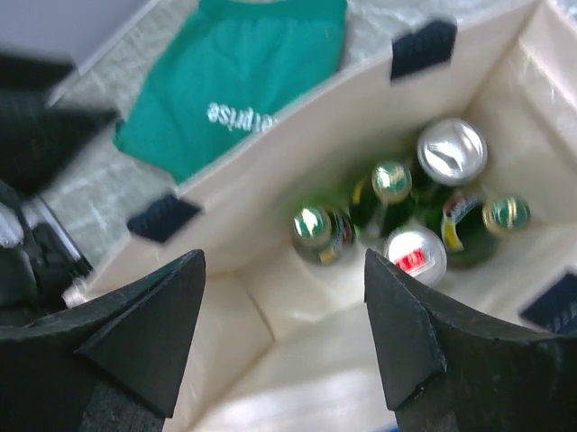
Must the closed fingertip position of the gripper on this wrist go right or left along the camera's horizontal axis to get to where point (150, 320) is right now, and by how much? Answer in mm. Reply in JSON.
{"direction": "left", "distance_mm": 34}

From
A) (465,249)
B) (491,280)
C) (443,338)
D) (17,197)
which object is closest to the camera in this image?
(443,338)

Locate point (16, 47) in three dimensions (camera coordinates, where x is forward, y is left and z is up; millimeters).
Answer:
(498, 395, 237)

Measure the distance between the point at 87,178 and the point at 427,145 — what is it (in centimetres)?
47.3

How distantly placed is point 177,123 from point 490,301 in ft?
1.291

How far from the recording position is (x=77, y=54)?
0.560 meters

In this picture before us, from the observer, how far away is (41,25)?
0.499 meters

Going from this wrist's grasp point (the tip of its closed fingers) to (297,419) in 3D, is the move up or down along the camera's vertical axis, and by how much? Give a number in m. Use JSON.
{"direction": "down", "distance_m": 0.105}

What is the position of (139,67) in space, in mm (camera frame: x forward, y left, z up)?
(530, 235, 220)

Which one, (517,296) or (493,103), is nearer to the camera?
(517,296)

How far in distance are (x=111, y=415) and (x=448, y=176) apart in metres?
0.285

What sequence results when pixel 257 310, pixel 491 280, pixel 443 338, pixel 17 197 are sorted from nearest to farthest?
pixel 443 338
pixel 17 197
pixel 491 280
pixel 257 310

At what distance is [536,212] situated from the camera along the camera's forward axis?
0.970 ft

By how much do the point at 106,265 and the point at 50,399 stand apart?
17.8cm

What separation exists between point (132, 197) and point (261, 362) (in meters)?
0.299

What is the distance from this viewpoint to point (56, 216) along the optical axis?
0.519 metres

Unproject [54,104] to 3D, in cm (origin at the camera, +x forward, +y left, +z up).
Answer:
(20.6, 14.2, 6.4)

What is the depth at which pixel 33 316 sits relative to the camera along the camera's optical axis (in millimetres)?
408

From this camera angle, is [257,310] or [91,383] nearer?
[91,383]

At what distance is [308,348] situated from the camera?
349 millimetres

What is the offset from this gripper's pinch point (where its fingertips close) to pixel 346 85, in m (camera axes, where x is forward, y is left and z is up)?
(0.065, -0.036, 0.096)

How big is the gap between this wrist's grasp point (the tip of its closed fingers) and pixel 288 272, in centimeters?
30.6

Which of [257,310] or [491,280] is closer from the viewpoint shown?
[491,280]

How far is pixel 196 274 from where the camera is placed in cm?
13.6

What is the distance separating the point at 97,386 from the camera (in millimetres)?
70

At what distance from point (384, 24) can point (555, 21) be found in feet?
1.056

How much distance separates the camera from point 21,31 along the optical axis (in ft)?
1.597
